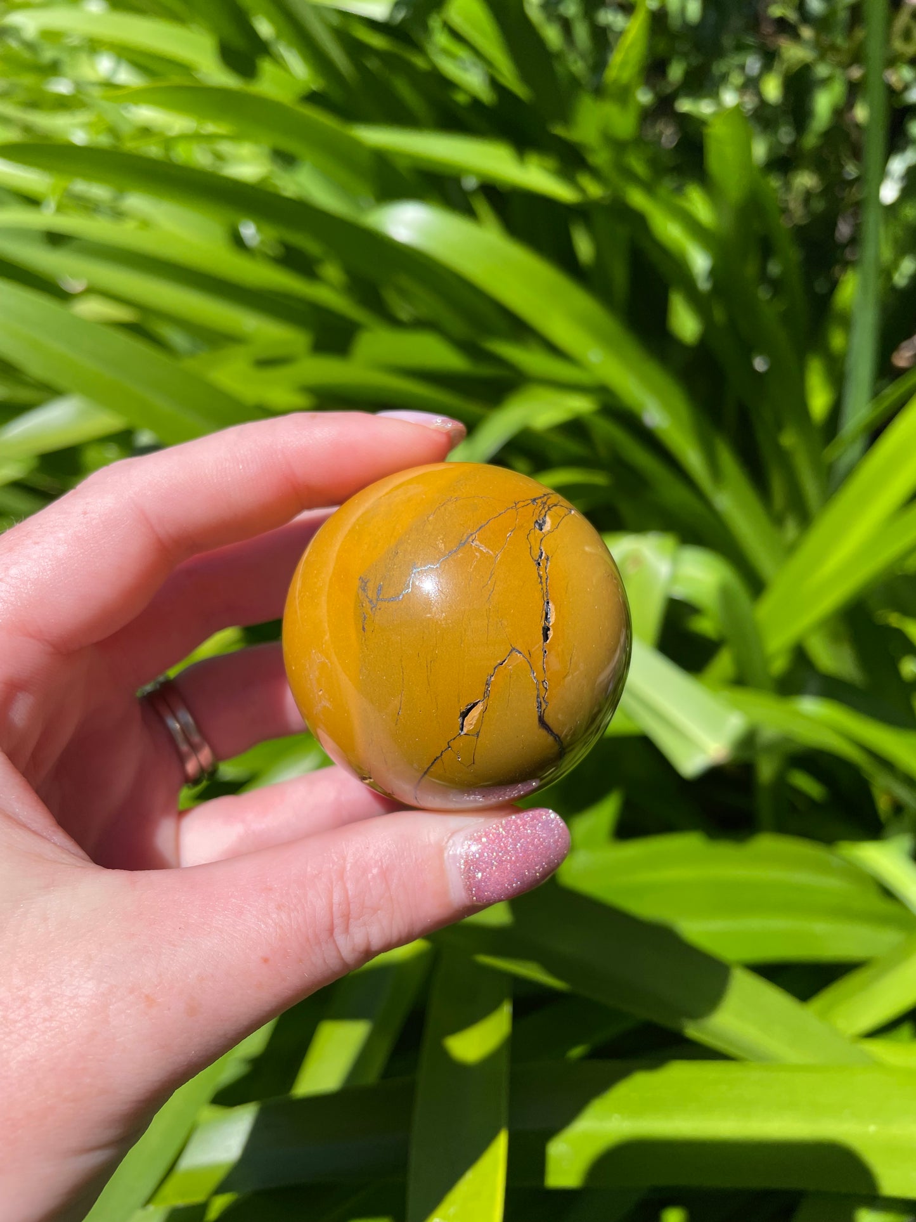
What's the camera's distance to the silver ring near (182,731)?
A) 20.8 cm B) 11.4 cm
A)
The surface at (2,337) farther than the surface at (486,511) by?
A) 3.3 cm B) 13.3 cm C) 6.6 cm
C)
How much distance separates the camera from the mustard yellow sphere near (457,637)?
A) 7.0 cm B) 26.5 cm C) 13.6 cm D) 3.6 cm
C)
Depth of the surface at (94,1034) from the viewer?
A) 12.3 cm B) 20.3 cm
A)
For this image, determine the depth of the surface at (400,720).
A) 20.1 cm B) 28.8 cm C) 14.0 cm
C)
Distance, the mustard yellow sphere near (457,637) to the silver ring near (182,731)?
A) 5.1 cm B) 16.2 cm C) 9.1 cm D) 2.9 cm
C)
